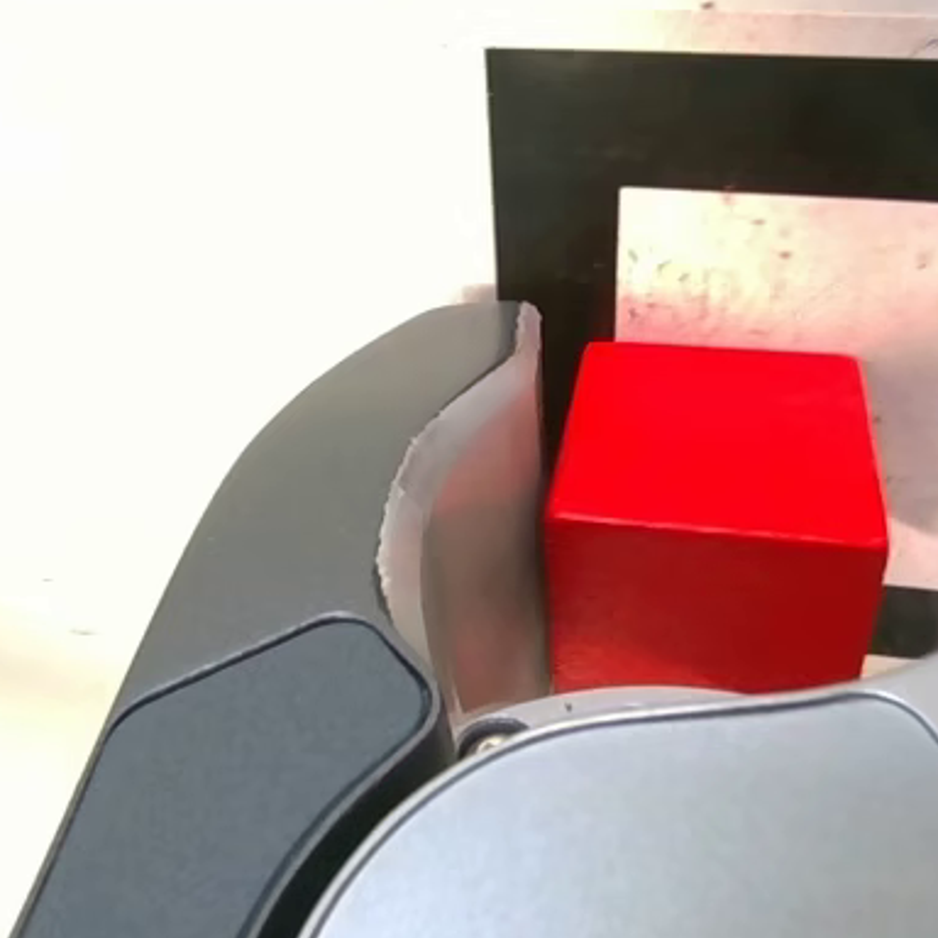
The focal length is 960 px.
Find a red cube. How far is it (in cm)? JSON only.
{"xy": [716, 523], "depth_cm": 11.2}
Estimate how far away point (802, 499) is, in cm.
11.4
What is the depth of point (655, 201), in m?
0.131
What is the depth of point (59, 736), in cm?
24.4
